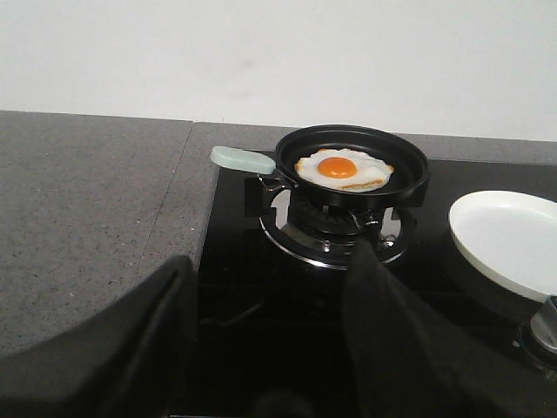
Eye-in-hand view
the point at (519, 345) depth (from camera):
15 inches
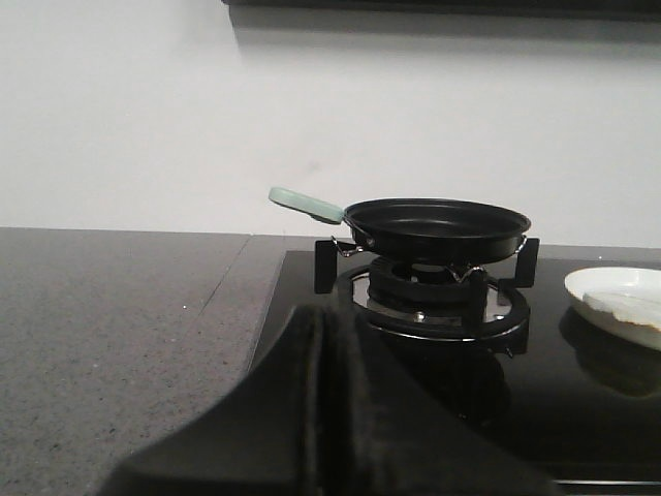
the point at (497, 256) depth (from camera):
16 inches
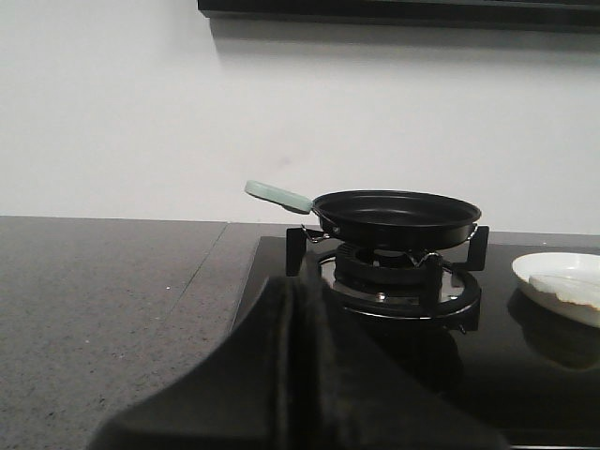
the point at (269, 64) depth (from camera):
27 inches
